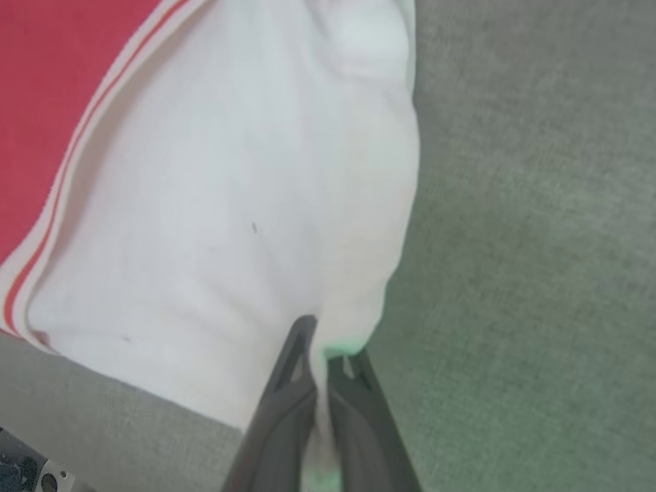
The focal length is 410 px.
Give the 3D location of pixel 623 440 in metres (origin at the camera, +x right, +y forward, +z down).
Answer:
(0.084, 0.118, 0.056)

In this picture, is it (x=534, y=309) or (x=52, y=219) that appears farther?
(x=52, y=219)

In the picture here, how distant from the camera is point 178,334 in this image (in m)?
0.148

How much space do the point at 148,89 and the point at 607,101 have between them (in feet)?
0.472

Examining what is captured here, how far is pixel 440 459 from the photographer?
130 millimetres

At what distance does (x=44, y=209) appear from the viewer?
15.9cm

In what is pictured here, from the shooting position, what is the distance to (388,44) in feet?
0.376

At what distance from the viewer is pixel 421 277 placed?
127mm

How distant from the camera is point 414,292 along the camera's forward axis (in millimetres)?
128

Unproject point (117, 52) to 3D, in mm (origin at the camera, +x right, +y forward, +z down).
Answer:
(-76, 147, -70)

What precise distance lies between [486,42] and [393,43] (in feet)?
0.090

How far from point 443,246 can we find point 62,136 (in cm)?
14.7

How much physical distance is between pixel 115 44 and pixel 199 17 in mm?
36

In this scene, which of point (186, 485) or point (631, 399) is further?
point (186, 485)

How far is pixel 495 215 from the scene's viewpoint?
0.398 feet

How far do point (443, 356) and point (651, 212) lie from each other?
0.069m

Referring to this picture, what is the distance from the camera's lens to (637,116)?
112 millimetres

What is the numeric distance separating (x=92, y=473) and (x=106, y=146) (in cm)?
13.5

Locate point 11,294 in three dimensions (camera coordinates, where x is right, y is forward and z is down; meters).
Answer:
(-0.128, 0.160, 0.020)

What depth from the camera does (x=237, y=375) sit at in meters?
0.141

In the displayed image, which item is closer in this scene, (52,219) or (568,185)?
(568,185)
